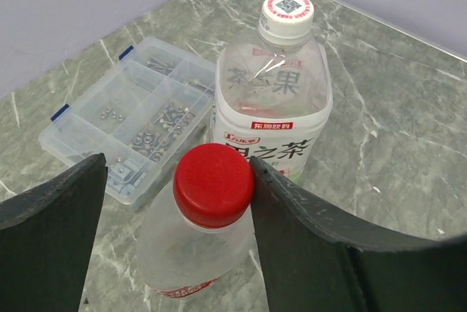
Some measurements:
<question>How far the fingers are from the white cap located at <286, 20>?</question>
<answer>Around 4 inches</answer>
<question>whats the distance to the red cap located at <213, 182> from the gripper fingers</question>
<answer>Around 1 inch</answer>
